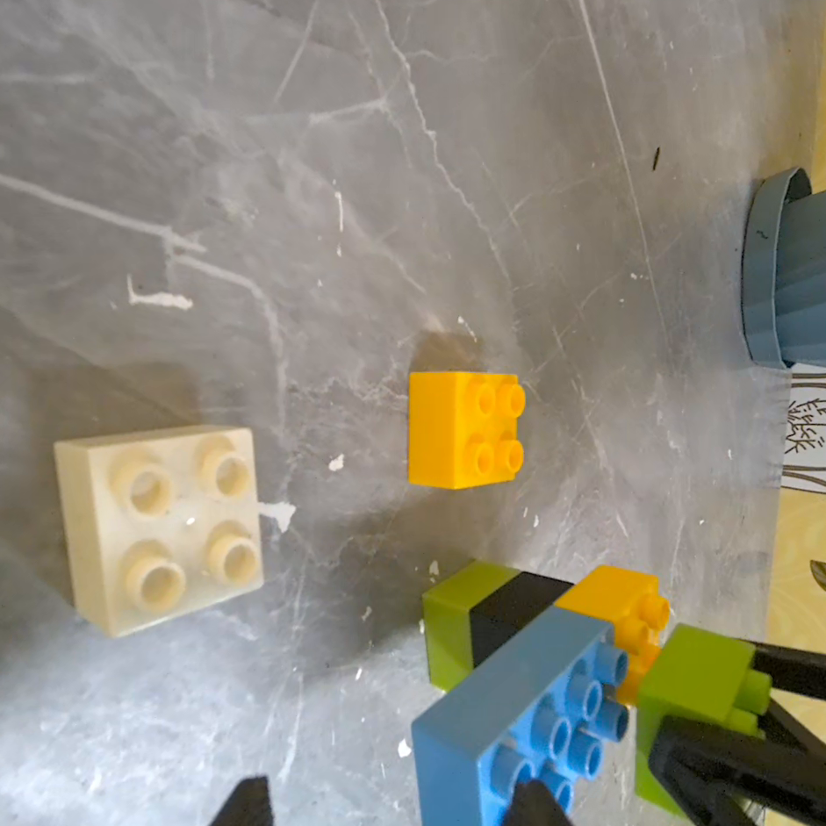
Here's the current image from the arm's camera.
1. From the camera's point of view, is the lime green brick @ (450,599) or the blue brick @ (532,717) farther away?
the lime green brick
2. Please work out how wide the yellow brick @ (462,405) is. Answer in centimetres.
3.4 cm
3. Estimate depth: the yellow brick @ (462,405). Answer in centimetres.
16.7 cm
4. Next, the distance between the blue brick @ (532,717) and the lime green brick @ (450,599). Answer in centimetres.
5.6 cm
